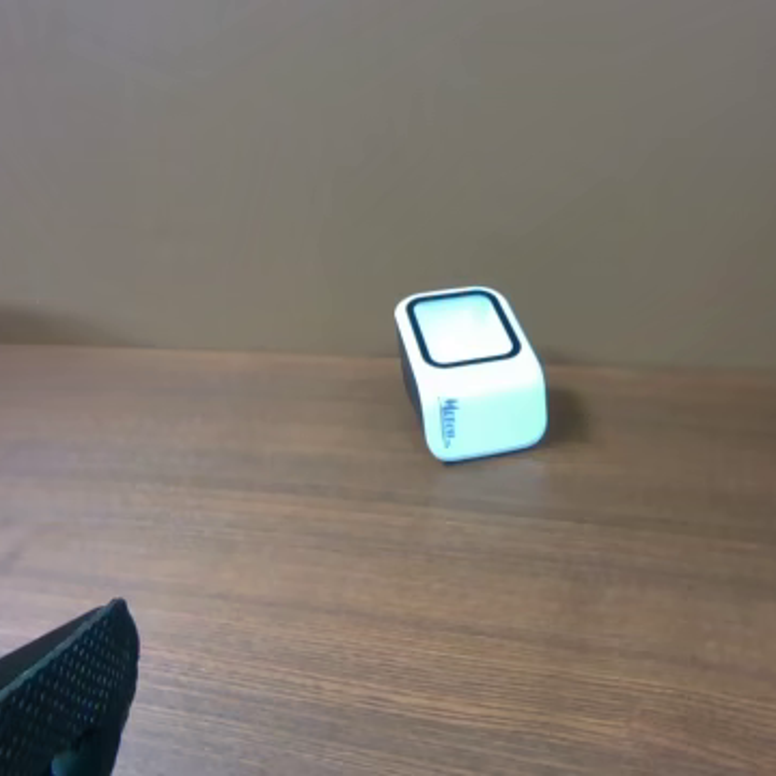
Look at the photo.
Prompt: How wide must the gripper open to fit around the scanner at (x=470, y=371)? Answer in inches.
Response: about 3.7 inches

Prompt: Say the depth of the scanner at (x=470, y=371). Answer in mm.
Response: about 484 millimeters

